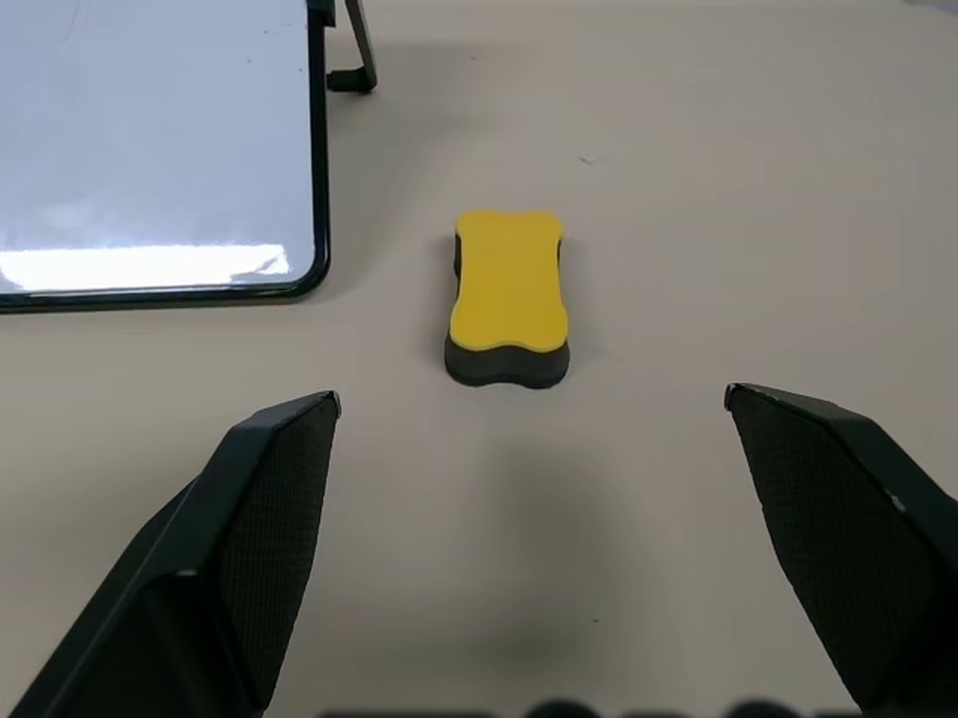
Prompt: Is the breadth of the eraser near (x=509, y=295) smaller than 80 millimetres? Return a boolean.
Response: True

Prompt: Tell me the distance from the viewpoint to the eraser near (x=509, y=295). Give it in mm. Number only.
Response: 182

